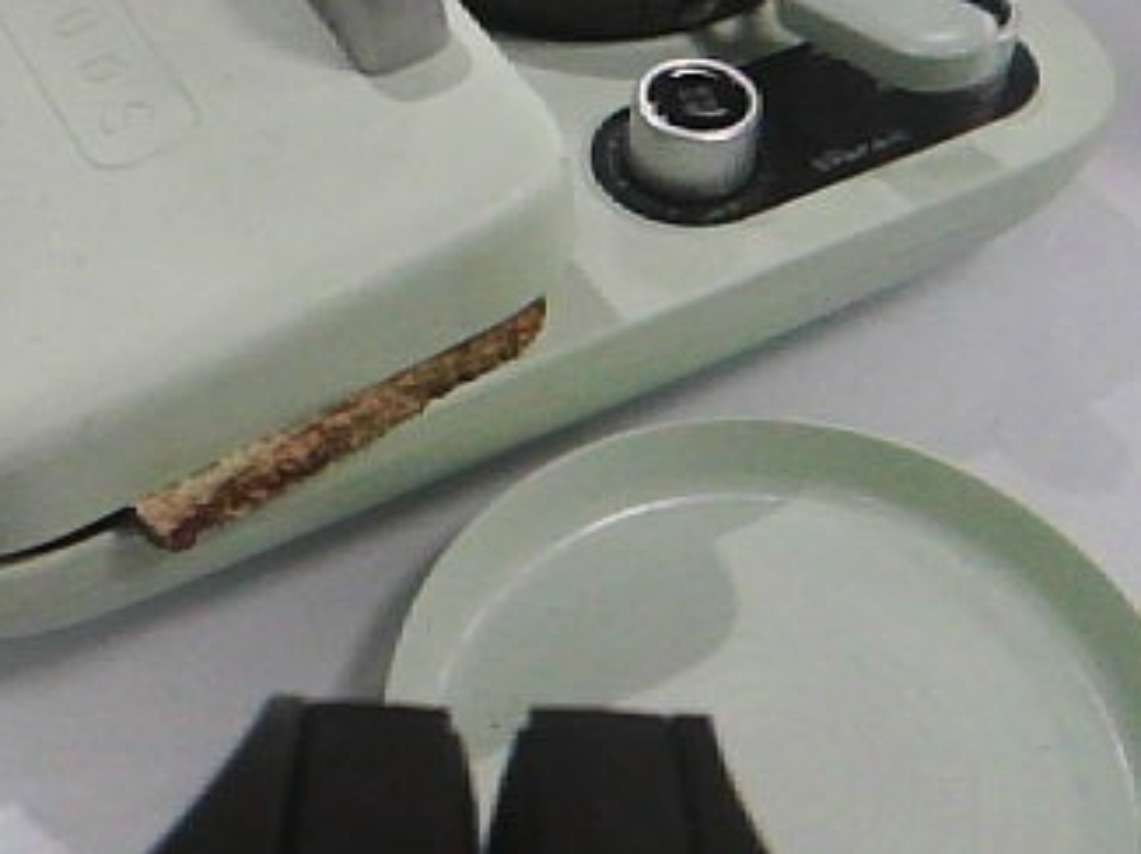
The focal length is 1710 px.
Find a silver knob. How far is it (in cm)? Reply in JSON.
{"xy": [694, 110], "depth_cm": 42.8}
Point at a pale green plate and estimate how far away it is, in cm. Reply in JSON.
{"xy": [953, 715], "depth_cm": 40.6}
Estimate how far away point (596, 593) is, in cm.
42.3
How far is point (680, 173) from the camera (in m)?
0.427
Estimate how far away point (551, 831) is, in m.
0.097
